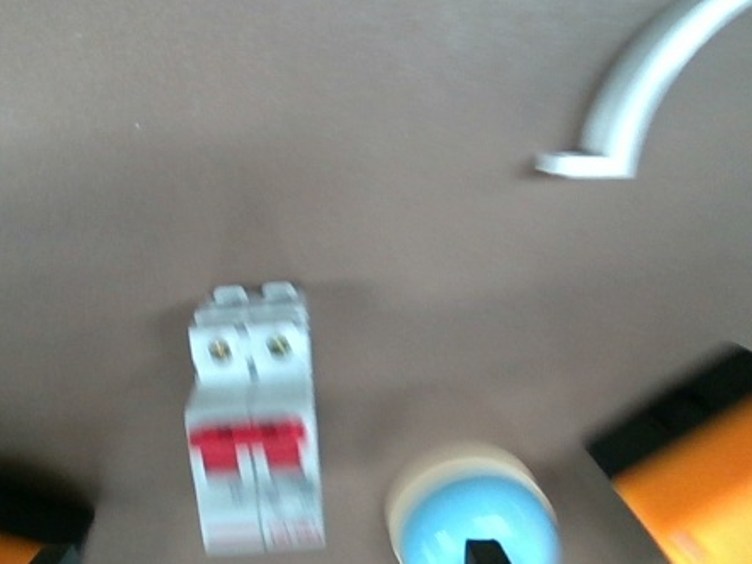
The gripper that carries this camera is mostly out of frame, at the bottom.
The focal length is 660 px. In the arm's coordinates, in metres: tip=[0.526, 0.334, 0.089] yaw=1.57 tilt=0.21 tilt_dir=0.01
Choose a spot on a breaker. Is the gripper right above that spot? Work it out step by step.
Breaker: pixel (254, 422)
Going straight down, the gripper lands at: (276, 494)
Offset right in the picture ~ -0.005 m
Offset up in the picture ~ 0.024 m
Picture right, in the arm's axes = (cos(yaw), sin(yaw)) = (cos(1.57), sin(1.57)) = (0.001, 1.000)
Picture up, in the arm's axes = (-sin(yaw), cos(yaw)) = (-1.000, 0.001)
Move = offset right * picture right + offset up * picture up = -0.005 * (0.001, 1.000) + 0.024 * (-1.000, 0.001) = (-0.024, -0.005) m
New position = tip + move = (0.526, 0.334) + (-0.024, -0.005) = (0.502, 0.329) m
Distance to move = sqrt((-0.024)**2 + (-0.005)**2) = 0.025 m
Lined up (within 0.02 m)? 0.025 >= 0.02, so no
